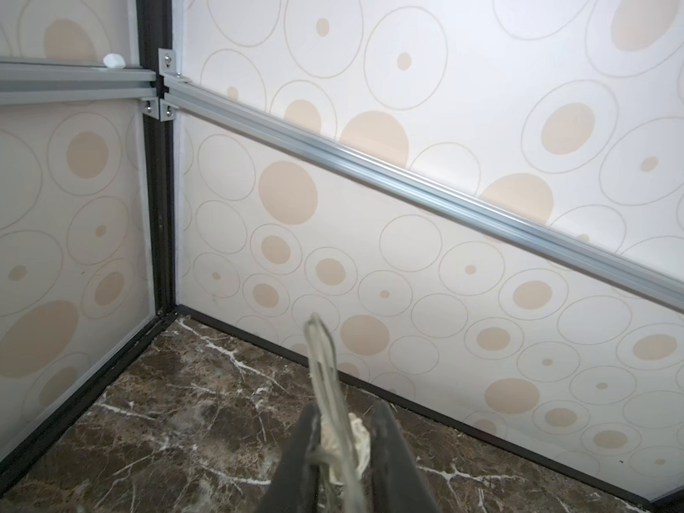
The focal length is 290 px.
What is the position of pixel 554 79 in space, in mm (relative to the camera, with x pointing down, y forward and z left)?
(-199, 342, -255)

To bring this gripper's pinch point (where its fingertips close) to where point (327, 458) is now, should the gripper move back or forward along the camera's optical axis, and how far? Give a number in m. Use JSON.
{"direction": "back", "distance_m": 0.024}

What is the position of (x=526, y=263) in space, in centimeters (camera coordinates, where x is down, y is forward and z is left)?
(1.1, 46.3, -30.0)

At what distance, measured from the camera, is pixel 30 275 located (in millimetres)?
363

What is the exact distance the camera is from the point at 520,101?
0.359m

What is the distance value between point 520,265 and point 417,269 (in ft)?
0.542

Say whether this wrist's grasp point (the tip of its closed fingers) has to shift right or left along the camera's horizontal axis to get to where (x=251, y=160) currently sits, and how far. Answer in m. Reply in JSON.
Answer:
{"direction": "left", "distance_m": 0.149}

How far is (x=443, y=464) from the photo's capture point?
54.7 centimetres

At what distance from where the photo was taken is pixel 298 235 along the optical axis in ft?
1.723

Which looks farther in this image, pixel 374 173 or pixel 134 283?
pixel 134 283

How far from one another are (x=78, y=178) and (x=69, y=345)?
256 millimetres

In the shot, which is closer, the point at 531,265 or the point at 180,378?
the point at 531,265

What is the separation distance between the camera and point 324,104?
409 millimetres

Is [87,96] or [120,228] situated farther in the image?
[120,228]

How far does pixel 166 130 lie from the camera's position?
45.7cm

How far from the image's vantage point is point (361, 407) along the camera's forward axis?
58.5 centimetres

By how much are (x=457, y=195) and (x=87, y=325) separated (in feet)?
2.045

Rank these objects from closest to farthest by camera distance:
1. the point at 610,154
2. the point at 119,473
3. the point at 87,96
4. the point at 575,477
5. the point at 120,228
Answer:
1. the point at 87,96
2. the point at 610,154
3. the point at 119,473
4. the point at 120,228
5. the point at 575,477

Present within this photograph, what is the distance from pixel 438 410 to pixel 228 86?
730 mm

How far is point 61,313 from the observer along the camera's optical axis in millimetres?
426

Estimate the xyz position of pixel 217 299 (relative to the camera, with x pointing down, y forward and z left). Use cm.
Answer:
(9.0, 63.8, 27.5)

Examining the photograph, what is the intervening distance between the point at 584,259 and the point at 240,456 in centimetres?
58.8

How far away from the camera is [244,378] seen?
21.86 inches

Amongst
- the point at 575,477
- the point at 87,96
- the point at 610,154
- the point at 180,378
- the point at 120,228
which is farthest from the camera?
the point at 575,477

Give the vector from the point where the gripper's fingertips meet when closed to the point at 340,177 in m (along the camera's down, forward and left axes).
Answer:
(-0.168, 0.361, 0.002)

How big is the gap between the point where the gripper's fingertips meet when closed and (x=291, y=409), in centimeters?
50.2

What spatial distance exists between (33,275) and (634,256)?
82.8cm
